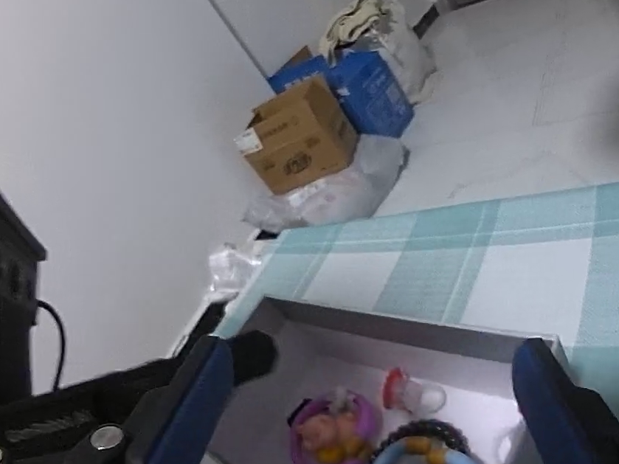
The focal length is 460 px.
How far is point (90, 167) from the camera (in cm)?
94.0
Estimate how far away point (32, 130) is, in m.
0.822
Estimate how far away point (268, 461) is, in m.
0.239
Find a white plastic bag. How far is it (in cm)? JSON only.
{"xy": [353, 193], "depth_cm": 116.0}
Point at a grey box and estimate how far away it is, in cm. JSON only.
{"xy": [324, 347], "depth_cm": 27.6}
